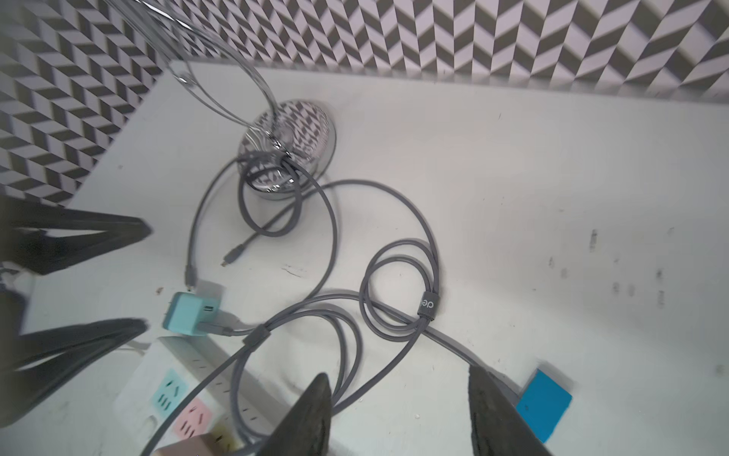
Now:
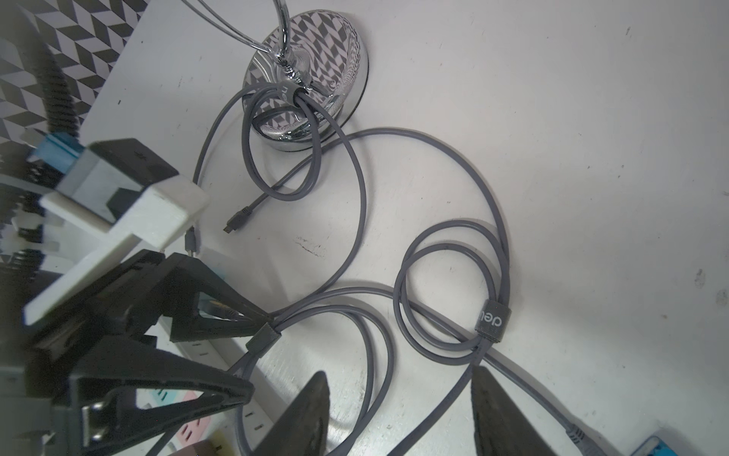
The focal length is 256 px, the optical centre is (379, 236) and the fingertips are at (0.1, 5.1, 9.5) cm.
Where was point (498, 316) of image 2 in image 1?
[430, 301]
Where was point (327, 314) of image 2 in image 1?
[308, 317]
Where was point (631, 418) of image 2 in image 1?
[522, 359]
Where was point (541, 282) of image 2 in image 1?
[459, 277]
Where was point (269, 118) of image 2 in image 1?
[258, 176]
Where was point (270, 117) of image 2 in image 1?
[259, 176]
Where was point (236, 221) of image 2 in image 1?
[231, 256]
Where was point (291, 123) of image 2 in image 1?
[274, 179]
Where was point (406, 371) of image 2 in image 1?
[368, 350]
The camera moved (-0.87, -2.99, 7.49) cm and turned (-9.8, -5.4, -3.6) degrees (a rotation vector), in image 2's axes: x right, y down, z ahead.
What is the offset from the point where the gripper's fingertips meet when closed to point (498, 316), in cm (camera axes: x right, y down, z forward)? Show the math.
Match in image 1: (430, 301)
Lens distortion: small
With the camera's turn undone = (430, 301) rotated by (9.8, 5.4, 3.6) degrees = (451, 261)
Disparity in y = 261 - 316 = -55 px
Pixels from centre = 261 - 236 = 25 px
Depth = (focal length * move down - pixels from centre * move ahead) / disparity = (256 * (-2.99) - 25 * 7.49) / (-55) = (-765.44 - 187.25) / (-55) = -952.69 / (-55) = 17.3 cm
Right of the camera ~ 8.0 cm
Down from the camera ~ 5.0 cm
Offset = (right, down, depth) - fingertips = (8.0, 5.0, 17.3) - (0.1, 5.1, 9.5) = (7.9, -0.1, 7.8) cm
Would closing now pinch that exact spot? no
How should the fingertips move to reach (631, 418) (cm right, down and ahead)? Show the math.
Match in image 1: (522, 359)
Lens distortion: small
With the camera's turn undone = (522, 359) rotated by (9.8, 5.4, 3.6) degrees = (537, 323)
Disparity in y = 323 - 418 = -95 px
Pixels from centre = 323 - 236 = 87 px
Depth = (focal length * move down - pixels from centre * move ahead) / disparity = (256 * (-2.99) - 87 * 7.49) / (-95) = (-765.44 - 651.63) / (-95) = -1417.07 / (-95) = 14.9 cm
Right of the camera ~ 14.8 cm
Down from the camera ~ 10.0 cm
Offset = (right, down, depth) - fingertips = (14.8, 10.0, 14.9) - (0.1, 5.1, 9.5) = (14.7, 4.9, 5.4) cm
Would closing now pinch that exact spot? no
